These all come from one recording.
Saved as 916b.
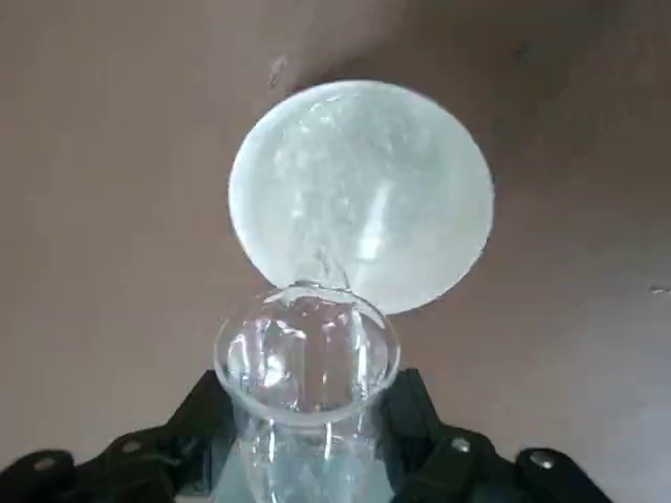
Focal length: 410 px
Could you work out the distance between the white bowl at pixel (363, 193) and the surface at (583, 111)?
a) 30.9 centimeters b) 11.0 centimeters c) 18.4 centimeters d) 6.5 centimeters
b

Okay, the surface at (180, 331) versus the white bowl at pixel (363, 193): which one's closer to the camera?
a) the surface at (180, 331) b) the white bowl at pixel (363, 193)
b

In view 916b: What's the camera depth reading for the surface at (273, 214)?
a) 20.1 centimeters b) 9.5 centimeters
a

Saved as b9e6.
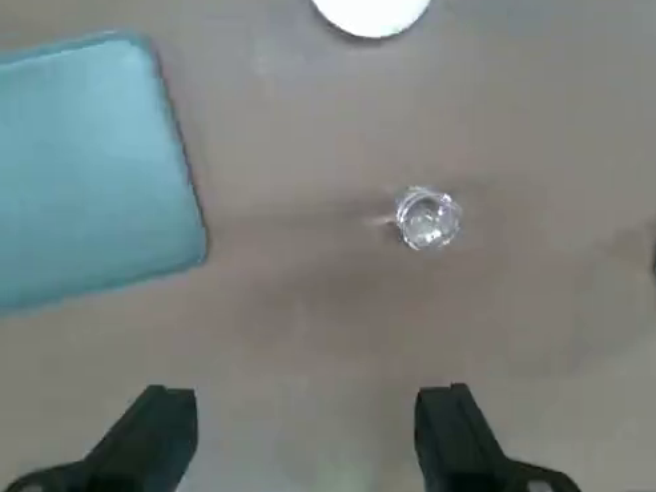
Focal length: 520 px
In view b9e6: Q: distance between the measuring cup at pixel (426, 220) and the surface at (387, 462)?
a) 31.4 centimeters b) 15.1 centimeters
a

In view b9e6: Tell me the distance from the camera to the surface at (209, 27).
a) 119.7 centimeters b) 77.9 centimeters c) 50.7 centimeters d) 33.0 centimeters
c

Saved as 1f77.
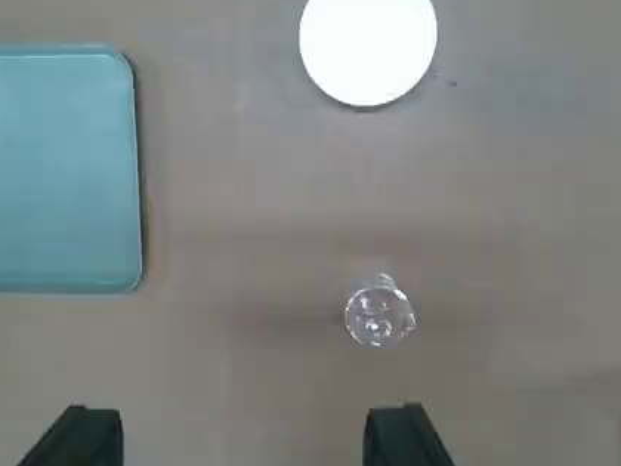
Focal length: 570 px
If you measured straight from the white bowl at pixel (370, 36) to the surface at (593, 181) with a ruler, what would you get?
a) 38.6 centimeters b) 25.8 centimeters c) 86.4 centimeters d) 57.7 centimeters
b

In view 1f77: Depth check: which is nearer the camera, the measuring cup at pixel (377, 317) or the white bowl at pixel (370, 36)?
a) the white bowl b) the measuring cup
a

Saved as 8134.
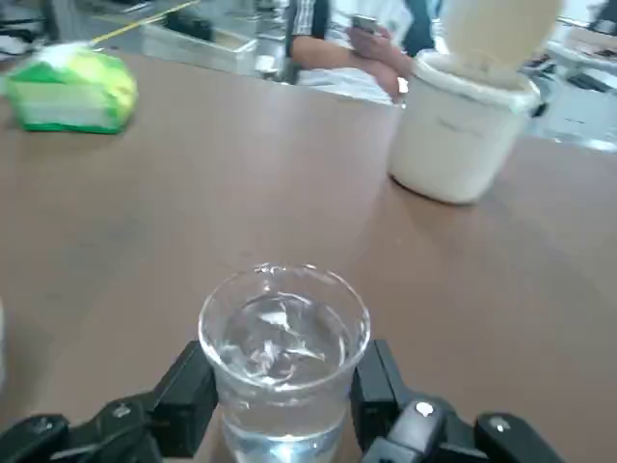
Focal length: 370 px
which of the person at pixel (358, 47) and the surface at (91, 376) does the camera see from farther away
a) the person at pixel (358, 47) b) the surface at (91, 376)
a

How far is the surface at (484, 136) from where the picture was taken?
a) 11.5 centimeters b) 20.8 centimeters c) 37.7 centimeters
c

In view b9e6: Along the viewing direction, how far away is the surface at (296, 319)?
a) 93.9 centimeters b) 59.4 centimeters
b

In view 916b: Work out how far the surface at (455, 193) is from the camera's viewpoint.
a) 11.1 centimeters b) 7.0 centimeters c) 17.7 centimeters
c

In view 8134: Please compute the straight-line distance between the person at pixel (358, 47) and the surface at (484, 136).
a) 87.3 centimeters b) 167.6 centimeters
a

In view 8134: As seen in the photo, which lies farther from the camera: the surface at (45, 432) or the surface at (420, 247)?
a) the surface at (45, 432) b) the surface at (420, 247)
b

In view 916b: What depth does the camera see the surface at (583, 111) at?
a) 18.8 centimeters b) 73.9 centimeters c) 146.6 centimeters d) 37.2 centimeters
a

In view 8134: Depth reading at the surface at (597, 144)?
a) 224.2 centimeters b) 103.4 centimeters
a

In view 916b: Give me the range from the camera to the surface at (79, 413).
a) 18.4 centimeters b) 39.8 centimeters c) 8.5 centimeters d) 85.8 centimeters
b

